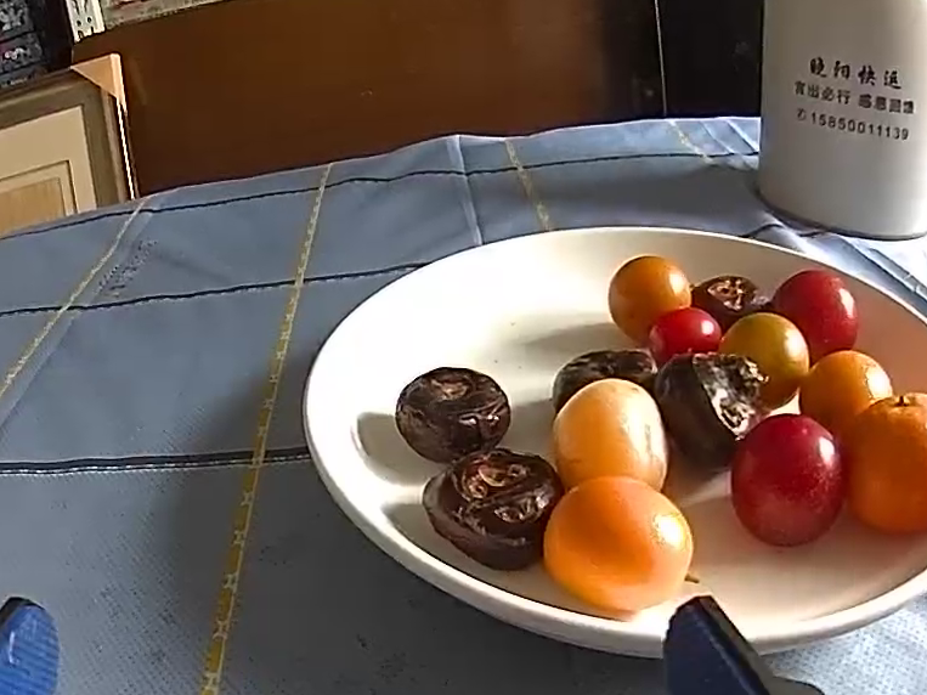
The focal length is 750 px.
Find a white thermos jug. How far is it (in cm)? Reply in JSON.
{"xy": [858, 34], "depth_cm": 34.1}
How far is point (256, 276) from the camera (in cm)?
45.6
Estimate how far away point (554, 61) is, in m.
1.103
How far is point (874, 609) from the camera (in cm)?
14.4
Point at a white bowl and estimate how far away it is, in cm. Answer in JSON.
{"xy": [514, 309], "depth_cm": 34.4}
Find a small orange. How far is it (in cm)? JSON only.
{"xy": [905, 451], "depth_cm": 17.7}
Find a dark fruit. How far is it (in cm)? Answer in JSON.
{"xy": [453, 413], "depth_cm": 25.2}
